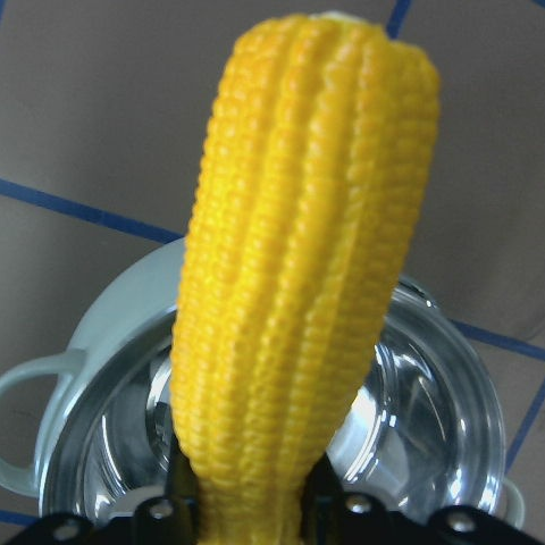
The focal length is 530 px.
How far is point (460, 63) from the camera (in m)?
0.358
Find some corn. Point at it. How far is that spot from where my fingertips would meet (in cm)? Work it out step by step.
Where the fingertips would meet: pixel (242, 462), depth: about 16.0 cm
Corn: pixel (318, 148), depth: about 9.9 cm
Forward = object depth - fingertip depth = 9.9 - 16.0 = -6.1 cm
Right of the fingertips: about 1.0 cm
Down from the fingertips: about -8.2 cm
Total distance = sqrt(forward^2 + right^2 + down^2) = sqrt((-6.1)^2 + 1.0^2 + (-8.2)^2) = 10.3 cm
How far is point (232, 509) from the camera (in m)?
0.129
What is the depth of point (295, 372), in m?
0.114
